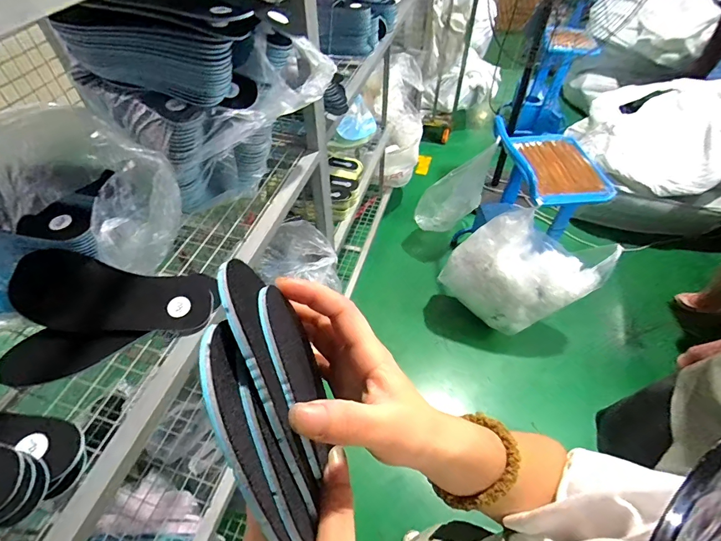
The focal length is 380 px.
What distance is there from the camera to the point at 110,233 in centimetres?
48.9

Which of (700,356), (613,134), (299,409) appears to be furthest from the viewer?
(613,134)

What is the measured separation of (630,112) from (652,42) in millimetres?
540

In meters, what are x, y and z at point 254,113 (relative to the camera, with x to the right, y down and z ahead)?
(-0.151, -0.223, 0.541)

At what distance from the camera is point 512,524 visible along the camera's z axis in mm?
284

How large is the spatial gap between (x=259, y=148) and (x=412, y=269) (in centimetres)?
127.7

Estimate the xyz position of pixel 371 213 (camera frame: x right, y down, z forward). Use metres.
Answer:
(0.051, -0.262, 1.735)

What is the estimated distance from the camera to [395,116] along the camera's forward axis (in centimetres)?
150.3

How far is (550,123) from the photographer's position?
6.539ft

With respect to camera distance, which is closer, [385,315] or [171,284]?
[171,284]

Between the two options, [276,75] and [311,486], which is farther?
[276,75]

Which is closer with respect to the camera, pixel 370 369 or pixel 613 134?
pixel 370 369

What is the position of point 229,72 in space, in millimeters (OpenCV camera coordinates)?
(-177, -268, 515)

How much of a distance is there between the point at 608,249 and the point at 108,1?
1.547m

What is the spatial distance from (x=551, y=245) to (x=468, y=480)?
3.783ft

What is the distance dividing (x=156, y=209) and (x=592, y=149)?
1766 mm

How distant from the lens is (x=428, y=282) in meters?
1.776

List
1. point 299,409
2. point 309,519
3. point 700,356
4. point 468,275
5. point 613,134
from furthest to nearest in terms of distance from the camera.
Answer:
point 613,134
point 468,275
point 700,356
point 309,519
point 299,409

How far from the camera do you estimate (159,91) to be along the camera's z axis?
52.0cm

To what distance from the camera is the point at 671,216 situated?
5.746ft

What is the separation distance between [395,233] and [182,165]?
141.0 centimetres

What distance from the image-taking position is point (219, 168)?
57.5cm

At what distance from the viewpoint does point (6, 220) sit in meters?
0.473
